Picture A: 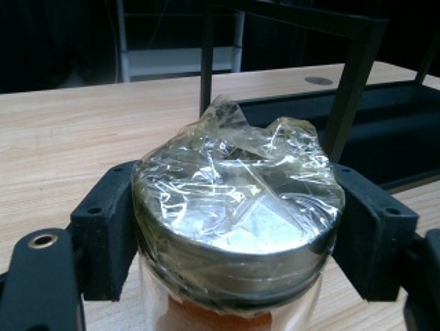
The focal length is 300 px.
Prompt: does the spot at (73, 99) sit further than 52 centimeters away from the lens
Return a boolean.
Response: false

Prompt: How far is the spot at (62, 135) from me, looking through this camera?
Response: 24.1 centimeters

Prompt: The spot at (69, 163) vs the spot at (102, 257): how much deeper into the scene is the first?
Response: 13.7 centimeters

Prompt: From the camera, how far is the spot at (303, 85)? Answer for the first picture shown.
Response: 42.4 centimeters

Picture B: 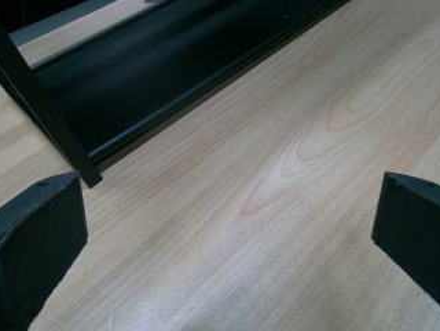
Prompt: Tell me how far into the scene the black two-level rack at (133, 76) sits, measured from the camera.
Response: 23.2 centimeters

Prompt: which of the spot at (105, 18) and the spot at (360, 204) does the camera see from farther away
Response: the spot at (105, 18)

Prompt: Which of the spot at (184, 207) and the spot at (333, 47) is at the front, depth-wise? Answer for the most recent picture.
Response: the spot at (184, 207)

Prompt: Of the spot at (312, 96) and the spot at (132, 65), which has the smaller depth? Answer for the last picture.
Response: the spot at (312, 96)

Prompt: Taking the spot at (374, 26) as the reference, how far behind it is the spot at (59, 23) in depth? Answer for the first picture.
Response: 136.1 centimeters

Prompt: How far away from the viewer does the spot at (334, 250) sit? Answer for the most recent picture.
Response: 11.4 centimeters

